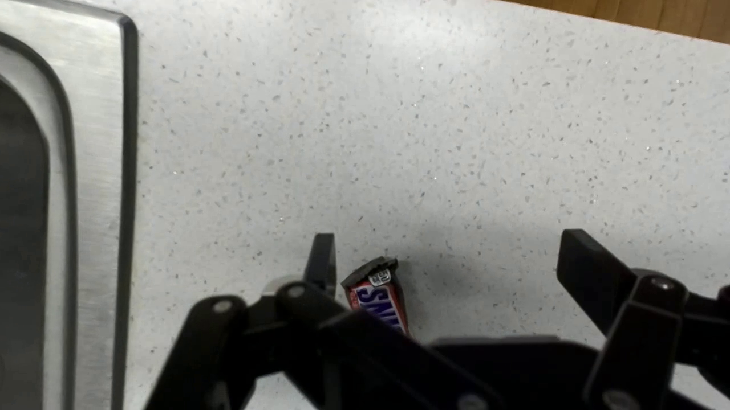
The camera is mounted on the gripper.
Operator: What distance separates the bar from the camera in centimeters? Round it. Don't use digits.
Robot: twenty-four centimetres
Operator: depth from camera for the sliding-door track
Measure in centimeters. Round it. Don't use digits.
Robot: no sliding-door track visible
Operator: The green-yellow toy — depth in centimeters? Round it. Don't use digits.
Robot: no green-yellow toy in view
